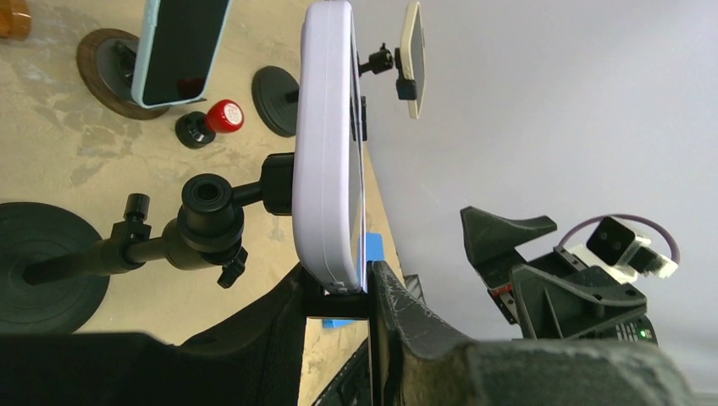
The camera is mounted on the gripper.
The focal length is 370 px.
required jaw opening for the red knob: 4.1 cm
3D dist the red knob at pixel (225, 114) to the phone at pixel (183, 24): 9.8 cm
